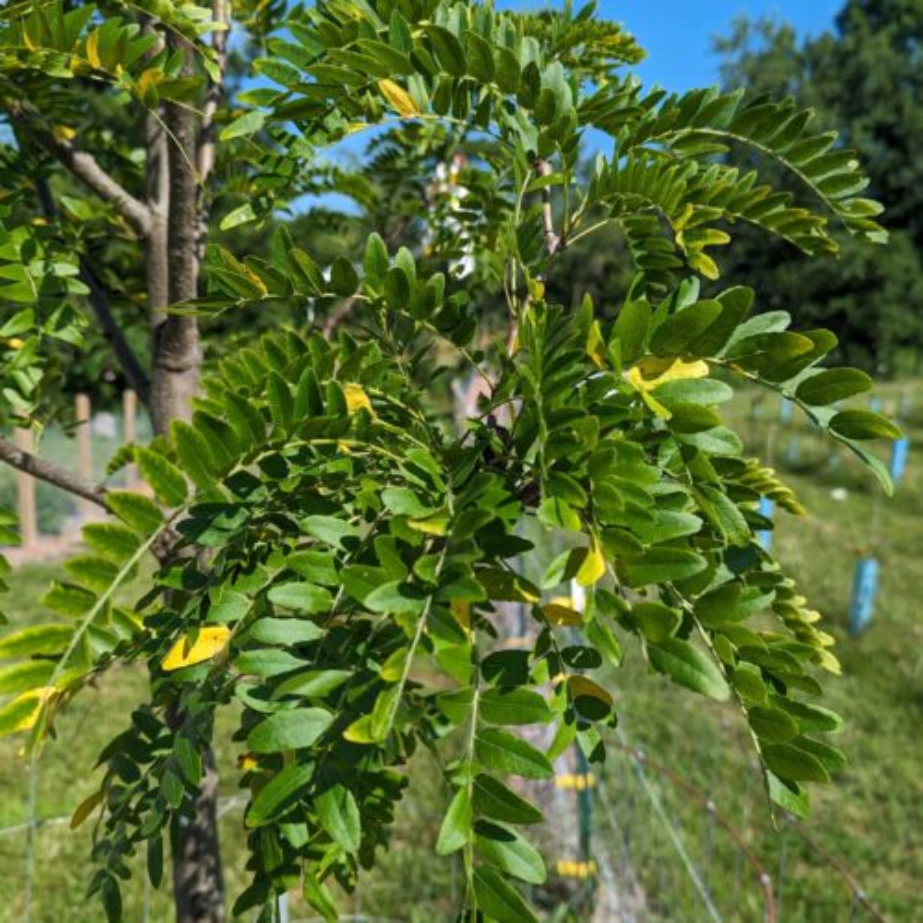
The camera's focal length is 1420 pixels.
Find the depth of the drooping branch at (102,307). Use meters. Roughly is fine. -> About 0.81 m.
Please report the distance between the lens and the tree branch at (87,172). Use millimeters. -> The camera is 765 mm from the tree branch at (87,172).
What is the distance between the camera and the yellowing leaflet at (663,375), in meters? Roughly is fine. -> Estimated at 0.54 m.
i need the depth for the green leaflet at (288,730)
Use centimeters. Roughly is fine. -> Roughly 51 cm.
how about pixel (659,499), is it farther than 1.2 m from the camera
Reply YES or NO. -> NO
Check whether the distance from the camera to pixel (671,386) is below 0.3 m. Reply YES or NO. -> NO
